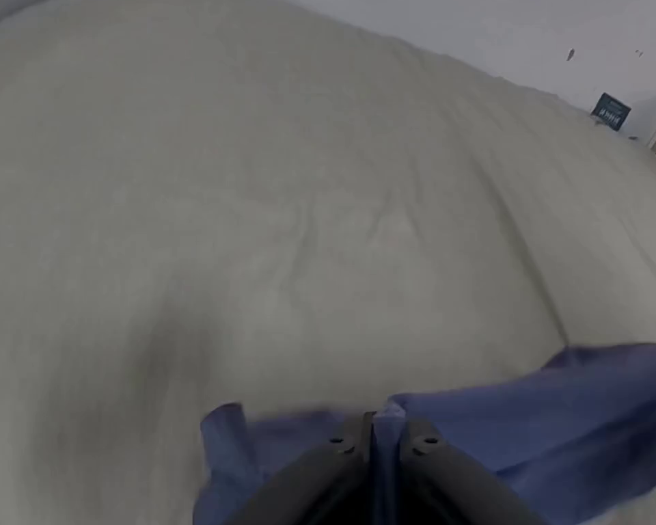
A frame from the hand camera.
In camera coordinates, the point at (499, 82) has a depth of ninety-four centimetres.
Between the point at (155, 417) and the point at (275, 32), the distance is sixty-nine centimetres.
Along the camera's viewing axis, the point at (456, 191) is forty-two centimetres out.
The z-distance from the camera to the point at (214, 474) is seventeen centimetres.
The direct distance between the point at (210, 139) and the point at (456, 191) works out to twenty-seven centimetres.
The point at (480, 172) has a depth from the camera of forty-seven centimetres.
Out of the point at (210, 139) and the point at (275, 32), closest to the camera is the point at (210, 139).
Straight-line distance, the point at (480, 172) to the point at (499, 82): sixty-eight centimetres.
